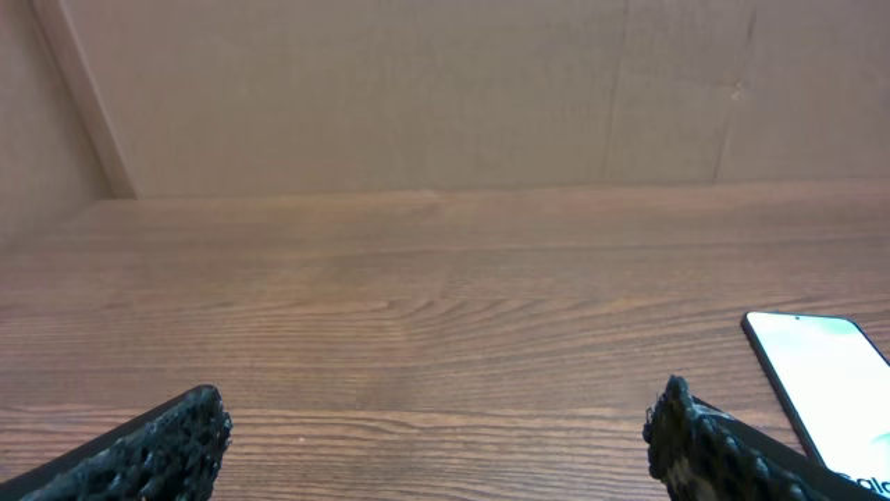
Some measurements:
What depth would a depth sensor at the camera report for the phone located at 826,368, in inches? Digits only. 11.9
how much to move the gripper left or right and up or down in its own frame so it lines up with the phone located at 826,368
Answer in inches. right by 10.1, down by 5.2
